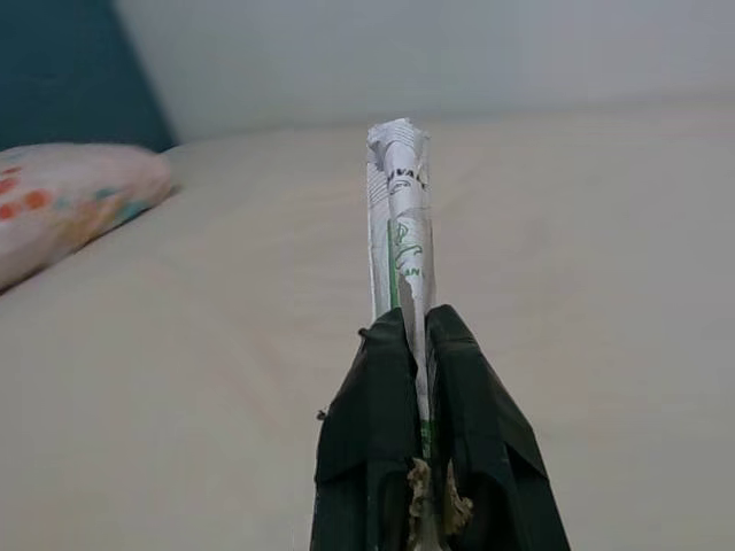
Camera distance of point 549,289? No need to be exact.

Its depth is about 34 centimeters.

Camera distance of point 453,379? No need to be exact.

Its depth is about 7 centimeters.

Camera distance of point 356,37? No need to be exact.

Its depth is about 83 centimeters.

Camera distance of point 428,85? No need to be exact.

Its depth is about 82 centimeters.

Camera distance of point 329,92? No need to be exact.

Its depth is about 91 centimeters.

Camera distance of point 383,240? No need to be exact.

Its depth is about 12 centimeters.

